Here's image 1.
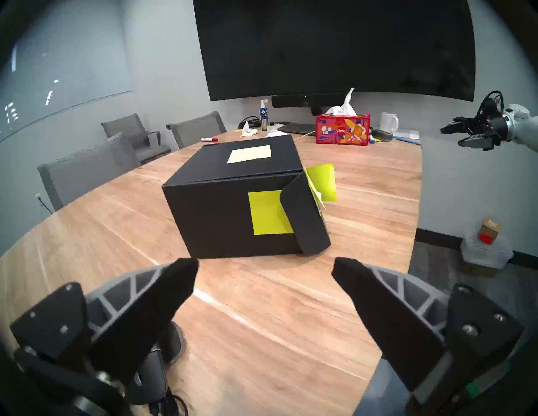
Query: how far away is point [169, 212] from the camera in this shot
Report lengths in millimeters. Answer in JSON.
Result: {"estimate_mm": 530}
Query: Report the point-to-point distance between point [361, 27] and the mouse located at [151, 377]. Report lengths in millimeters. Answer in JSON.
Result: {"estimate_mm": 1353}
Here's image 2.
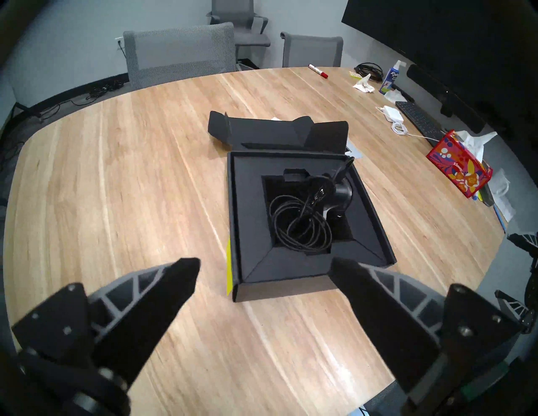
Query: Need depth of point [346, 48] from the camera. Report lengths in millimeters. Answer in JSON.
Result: {"estimate_mm": 1268}
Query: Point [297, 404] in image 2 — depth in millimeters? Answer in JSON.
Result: {"estimate_mm": 272}
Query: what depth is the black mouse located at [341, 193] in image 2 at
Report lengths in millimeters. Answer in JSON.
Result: {"estimate_mm": 281}
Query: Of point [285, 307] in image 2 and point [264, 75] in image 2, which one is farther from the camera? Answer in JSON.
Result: {"estimate": "point [264, 75] in image 2"}
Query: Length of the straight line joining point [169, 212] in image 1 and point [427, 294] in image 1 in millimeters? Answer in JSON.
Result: {"estimate_mm": 565}
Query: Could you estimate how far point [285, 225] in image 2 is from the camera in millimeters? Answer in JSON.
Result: {"estimate_mm": 281}
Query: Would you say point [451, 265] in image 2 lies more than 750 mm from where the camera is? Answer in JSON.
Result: {"estimate": false}
